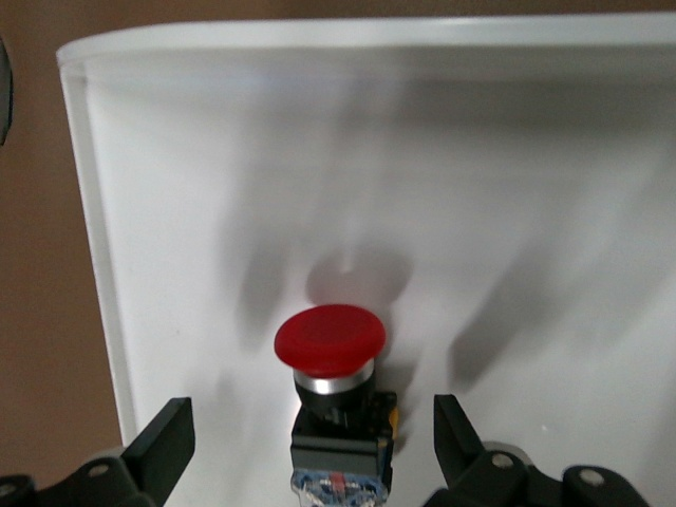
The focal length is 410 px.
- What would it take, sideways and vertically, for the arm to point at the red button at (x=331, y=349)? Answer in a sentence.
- You point straight at the red button at (x=331, y=349) after moving 0.8 cm to the right and 3.3 cm up.
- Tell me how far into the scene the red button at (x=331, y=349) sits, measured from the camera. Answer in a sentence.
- The camera is separated from the red button at (x=331, y=349) by 13.2 cm.
